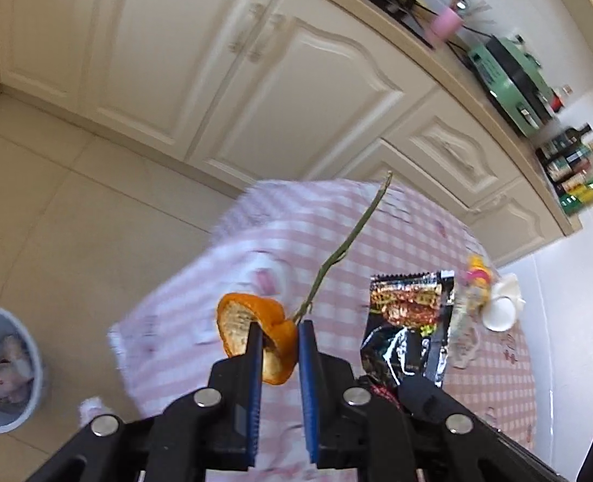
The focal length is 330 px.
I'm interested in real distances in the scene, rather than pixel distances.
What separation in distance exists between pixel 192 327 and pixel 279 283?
0.082 metres

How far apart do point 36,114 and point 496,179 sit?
149.8cm

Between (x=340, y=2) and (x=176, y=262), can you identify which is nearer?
(x=340, y=2)

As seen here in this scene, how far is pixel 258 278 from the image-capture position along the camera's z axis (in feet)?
0.819

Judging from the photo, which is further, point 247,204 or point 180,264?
point 180,264

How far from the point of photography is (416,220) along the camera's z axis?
40.0 cm

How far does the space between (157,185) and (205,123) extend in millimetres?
287

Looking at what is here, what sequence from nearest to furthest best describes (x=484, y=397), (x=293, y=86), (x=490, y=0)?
(x=484, y=397) → (x=293, y=86) → (x=490, y=0)

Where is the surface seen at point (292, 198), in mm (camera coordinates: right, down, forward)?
(-6, -57, 454)

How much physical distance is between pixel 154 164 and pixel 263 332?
1.061m

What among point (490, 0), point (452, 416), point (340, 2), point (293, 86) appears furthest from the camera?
point (490, 0)

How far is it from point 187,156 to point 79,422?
82.4cm

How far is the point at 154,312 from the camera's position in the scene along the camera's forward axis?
322 mm

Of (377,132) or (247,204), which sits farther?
(377,132)

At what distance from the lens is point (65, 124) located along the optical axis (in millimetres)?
885

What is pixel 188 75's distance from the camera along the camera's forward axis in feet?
2.391

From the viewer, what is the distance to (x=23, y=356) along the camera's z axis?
0.529 metres

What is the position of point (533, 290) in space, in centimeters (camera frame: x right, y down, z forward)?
(88.3, 17.8, 99.5)

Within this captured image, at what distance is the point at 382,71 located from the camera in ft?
2.149

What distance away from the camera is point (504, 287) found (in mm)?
411

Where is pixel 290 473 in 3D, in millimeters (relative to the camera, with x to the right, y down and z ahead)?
(-2, 159, 189)

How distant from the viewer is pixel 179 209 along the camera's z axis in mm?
1011

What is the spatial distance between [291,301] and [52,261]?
0.809 meters
